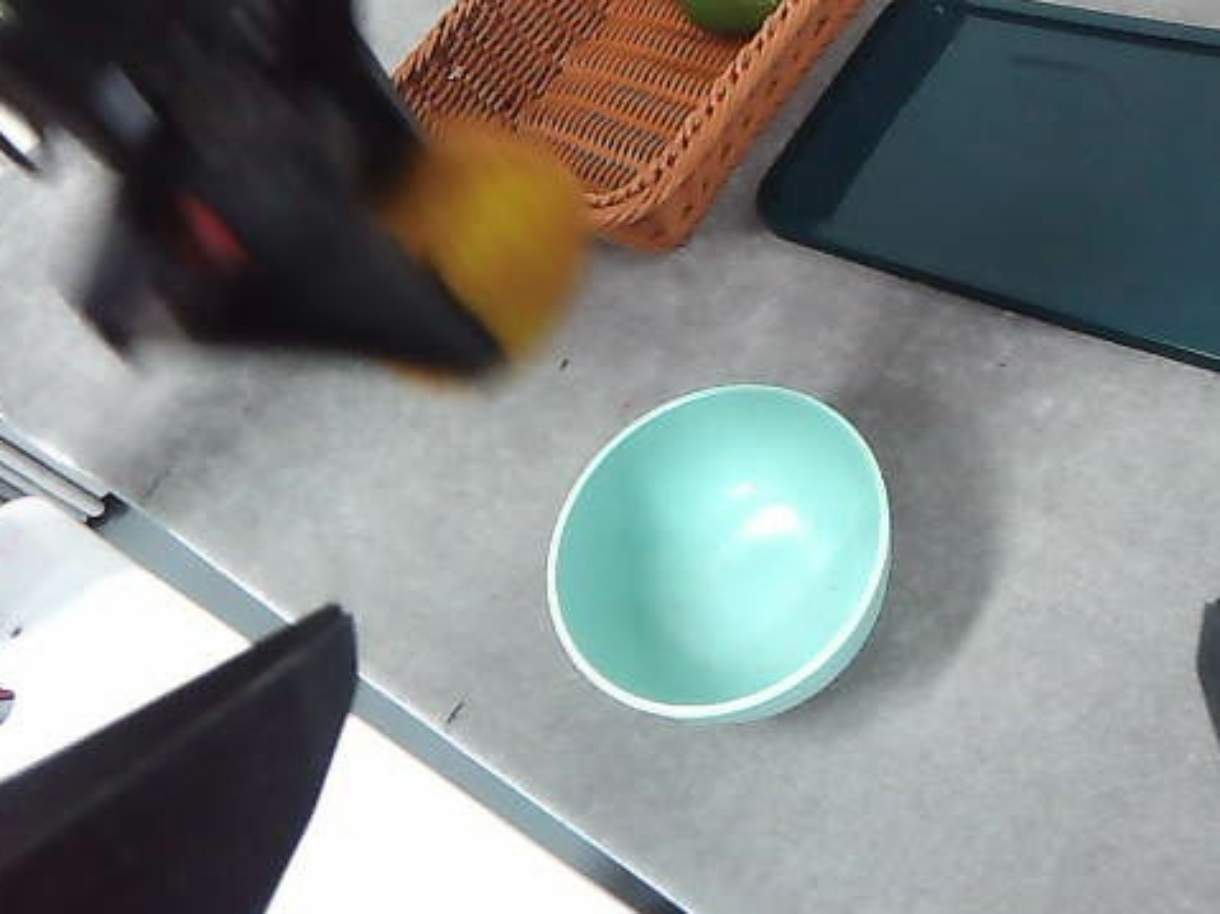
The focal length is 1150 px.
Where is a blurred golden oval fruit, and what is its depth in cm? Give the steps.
Location: (482, 240)
Edges: (429, 141), (569, 299)
Apparent span = sqrt((569 - 429)**2 + (299 - 141)**2) = 211 px
Real span ~ 5.2 cm
Depth = focal length * real span / apparent span = 1150 * 5.2 / 211 = 28.3 cm
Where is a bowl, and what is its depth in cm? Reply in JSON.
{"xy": [722, 551], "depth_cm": 43.9}
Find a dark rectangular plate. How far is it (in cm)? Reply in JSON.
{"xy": [1129, 176], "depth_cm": 47.9}
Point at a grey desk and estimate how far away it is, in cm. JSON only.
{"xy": [1091, 594], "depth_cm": 39.1}
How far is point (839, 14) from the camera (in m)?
0.57
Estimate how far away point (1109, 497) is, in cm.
40.8
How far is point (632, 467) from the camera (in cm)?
42.0
